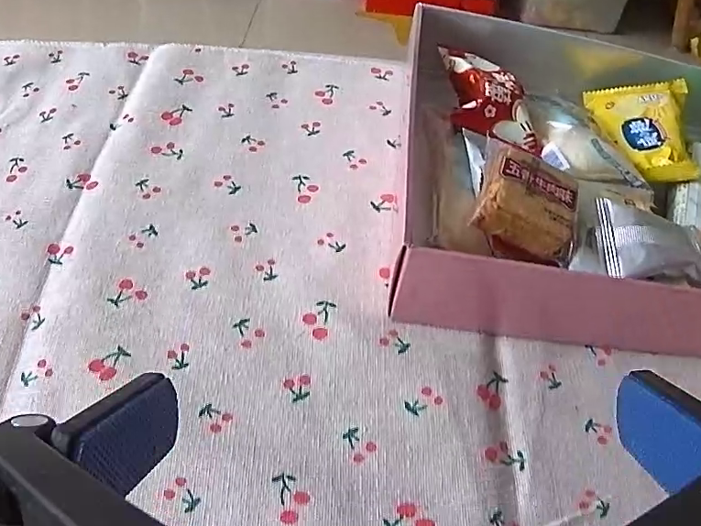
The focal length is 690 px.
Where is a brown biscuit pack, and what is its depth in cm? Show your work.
Position in the image: (526, 200)
Edge pixels: (478, 193), (577, 216)
Apparent span = √((577 - 478)² + (216 - 193)²) = 102 px
Real span ≈ 4.2 cm
Depth = focal length × real span / apparent span = 690 × 4.2 / 102 = 28.4 cm
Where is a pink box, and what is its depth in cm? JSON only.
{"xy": [632, 319], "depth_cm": 27.0}
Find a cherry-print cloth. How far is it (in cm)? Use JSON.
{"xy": [82, 237], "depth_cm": 28.3}
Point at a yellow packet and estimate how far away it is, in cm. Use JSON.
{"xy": [645, 133], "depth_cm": 35.3}
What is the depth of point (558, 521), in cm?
22.5
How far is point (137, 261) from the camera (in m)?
0.279
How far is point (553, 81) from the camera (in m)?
0.408
